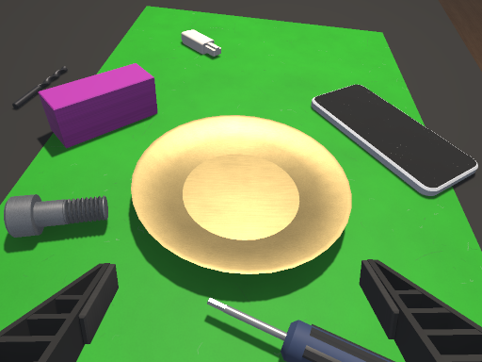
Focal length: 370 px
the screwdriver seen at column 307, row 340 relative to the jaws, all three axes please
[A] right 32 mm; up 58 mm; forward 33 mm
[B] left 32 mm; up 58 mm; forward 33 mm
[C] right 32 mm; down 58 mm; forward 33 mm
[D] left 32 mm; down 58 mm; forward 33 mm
C
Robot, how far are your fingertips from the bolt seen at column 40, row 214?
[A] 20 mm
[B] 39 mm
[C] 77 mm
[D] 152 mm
D
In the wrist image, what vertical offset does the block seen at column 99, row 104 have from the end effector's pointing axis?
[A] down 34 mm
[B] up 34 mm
B
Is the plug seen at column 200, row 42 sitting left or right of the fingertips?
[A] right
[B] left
B
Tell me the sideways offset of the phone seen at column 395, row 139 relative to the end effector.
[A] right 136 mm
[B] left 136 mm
A
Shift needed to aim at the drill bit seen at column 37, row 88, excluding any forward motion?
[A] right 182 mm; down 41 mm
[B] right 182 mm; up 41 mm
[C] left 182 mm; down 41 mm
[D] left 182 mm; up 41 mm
D
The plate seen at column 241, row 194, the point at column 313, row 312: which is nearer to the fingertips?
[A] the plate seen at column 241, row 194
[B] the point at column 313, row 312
B
